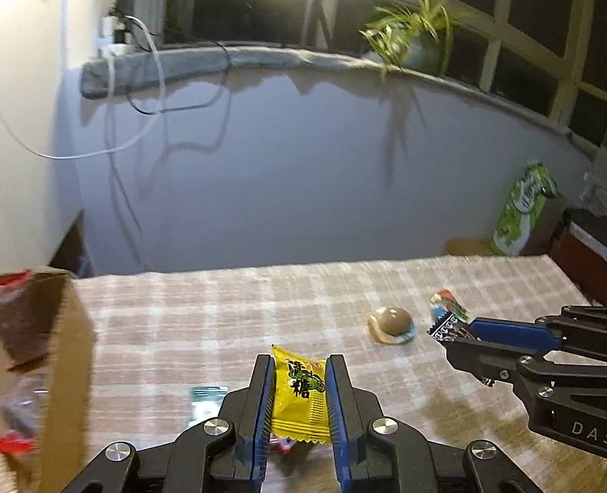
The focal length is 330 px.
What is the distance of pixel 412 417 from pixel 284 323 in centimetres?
12.6

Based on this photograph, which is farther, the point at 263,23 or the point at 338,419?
the point at 263,23

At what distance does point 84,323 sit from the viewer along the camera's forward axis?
0.20m

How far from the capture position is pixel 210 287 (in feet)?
0.93

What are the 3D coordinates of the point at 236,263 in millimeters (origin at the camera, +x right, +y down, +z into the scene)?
(-167, 41, 796)

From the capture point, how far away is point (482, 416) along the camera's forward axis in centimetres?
20.1

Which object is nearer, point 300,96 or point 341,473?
point 341,473

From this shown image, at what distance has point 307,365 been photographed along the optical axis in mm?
120

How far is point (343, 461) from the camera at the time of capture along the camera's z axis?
66 mm

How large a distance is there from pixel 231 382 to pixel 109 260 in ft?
2.20

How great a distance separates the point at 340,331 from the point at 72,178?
0.63 metres

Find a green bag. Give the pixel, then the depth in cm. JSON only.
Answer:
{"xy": [520, 210], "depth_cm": 78.4}

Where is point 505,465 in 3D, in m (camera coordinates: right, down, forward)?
(0.048, 0.050, 0.052)

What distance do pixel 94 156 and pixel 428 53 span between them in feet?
2.44

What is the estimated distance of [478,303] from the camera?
311mm

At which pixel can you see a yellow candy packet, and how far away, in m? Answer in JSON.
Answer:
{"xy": [299, 398], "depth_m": 0.106}

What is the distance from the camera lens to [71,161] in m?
0.54

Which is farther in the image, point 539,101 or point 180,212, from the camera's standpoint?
point 539,101

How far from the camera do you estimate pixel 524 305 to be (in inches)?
12.45
